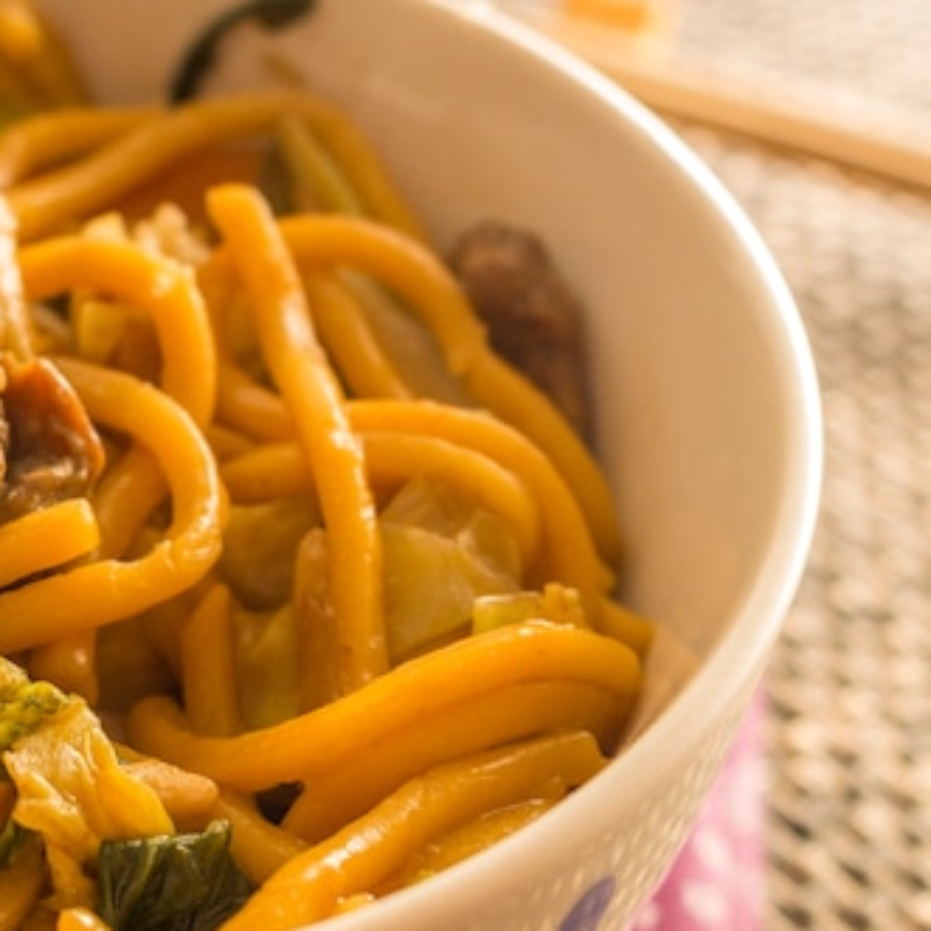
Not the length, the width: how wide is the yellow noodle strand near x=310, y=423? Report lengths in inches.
0.2 inches
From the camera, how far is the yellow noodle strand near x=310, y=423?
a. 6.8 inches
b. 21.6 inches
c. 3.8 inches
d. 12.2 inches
d.
